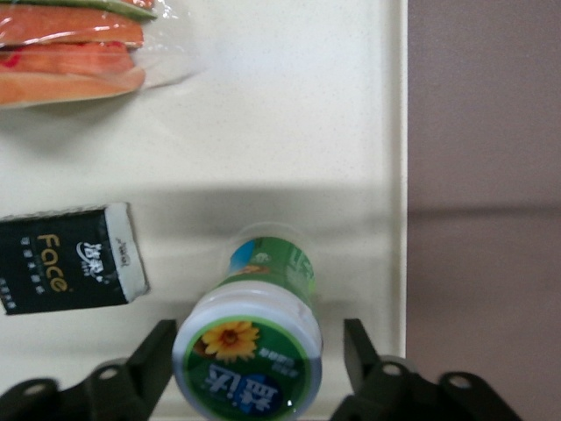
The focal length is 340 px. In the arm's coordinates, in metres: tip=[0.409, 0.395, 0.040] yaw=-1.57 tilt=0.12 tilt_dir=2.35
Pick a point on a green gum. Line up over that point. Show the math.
Green gum: pixel (257, 344)
Spot straight below the gripper: (263, 327)
Gap right in the image ≈ 0.004 m
Gap up in the image ≈ 0.015 m (as if seen from straight overhead; perspective puts the point's pixel below the landing spot)
Image right, in the arm's axes = (cos(yaw), sin(yaw)) = (cos(-1.57), sin(-1.57)) = (0.001, -1.000)
Image up, in the arm's axes = (-sin(yaw), cos(yaw)) = (1.000, 0.001)
Move = gap right · image right + gap up · image up = 0.004 · (0.001, -1.000) + 0.015 · (1.000, 0.001) = (0.015, -0.004) m
New position = tip + move = (0.409, 0.395) + (0.015, -0.004) = (0.424, 0.391) m
Distance to move = √(0.015² + (-0.004)²) = 0.016 m
Lined up already (within 0.02 m)? 0.016 < 0.02, so yes
